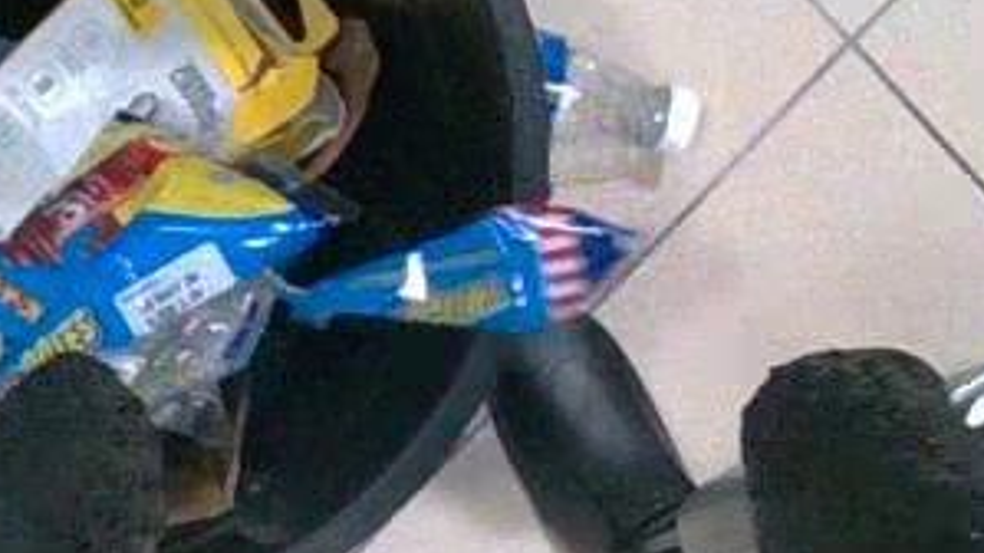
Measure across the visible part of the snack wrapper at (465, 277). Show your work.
Physical size ≈ 2.6 cm
Edges: (465, 228), (465, 327)
Apparent size = 327 − 228 = 99 px
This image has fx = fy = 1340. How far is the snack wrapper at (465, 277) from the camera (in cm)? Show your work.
Depth = focal length × physical size ÷ apparent size = 1340 × 2.6 ÷ 99 = 35.2 cm
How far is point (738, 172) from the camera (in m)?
0.625
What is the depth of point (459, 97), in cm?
38.7
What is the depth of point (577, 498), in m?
0.578
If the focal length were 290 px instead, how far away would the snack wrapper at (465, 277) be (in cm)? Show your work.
Depth = focal length × physical size ÷ apparent size = 290 × 2.6 ÷ 99 = 7.6 cm
